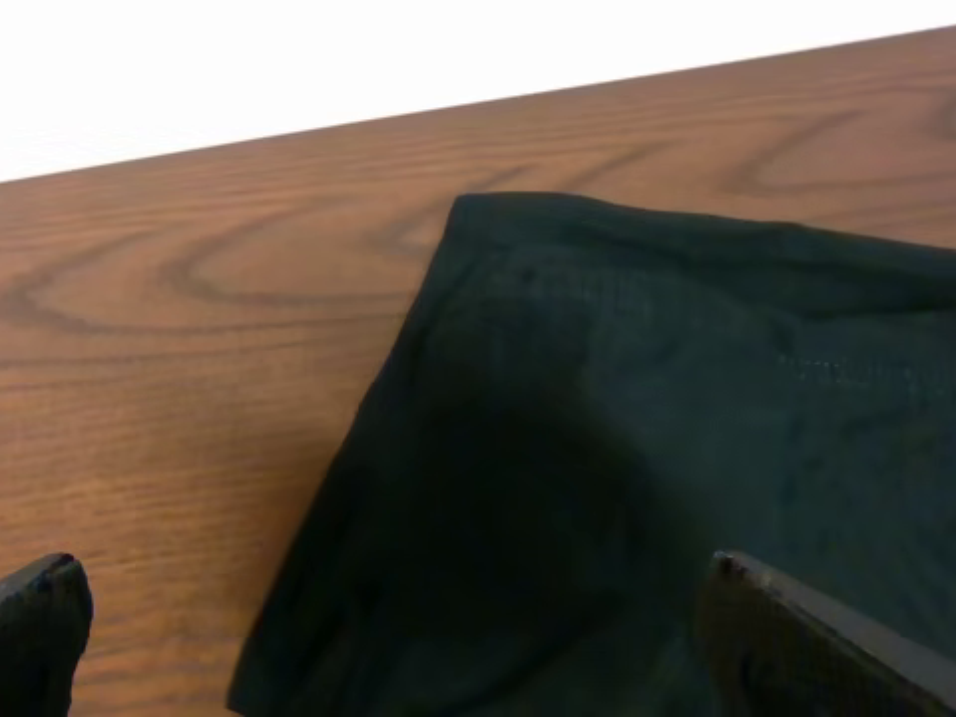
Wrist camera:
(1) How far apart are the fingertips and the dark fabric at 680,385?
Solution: ~23.2 cm.
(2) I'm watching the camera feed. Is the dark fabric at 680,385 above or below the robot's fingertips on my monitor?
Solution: Above.
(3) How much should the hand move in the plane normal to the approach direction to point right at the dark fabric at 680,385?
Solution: Right: 12.7 cm; down: 6.5 cm.
